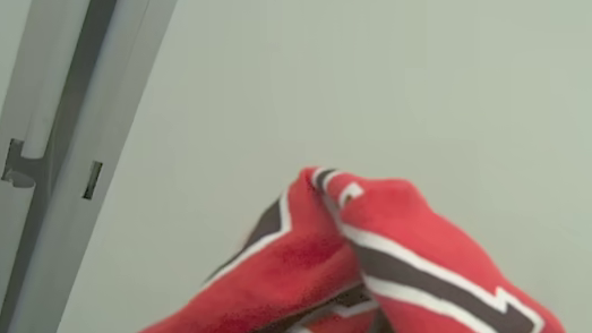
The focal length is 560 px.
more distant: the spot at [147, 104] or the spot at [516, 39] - The spot at [516, 39]
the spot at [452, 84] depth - 576 mm
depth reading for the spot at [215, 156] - 538 mm
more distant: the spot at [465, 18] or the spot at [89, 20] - The spot at [465, 18]
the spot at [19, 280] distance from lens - 524 mm
